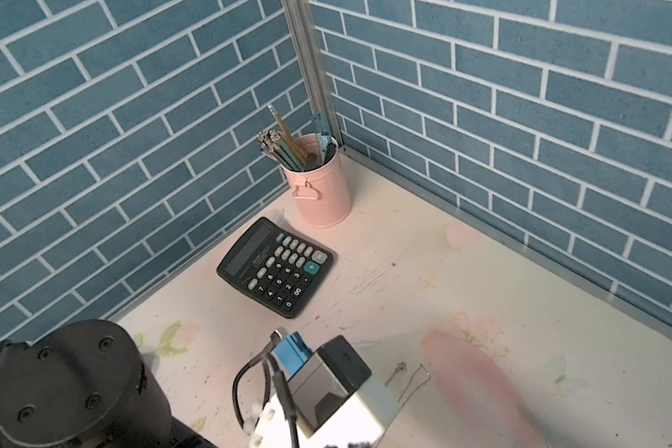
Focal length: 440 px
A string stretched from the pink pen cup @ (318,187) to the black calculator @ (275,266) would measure 13.1 centimeters.
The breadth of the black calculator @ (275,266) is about 14.9 centimeters.
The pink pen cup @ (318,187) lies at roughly 67.4 centimeters from the camera.
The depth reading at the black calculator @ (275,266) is 67.0 centimeters.
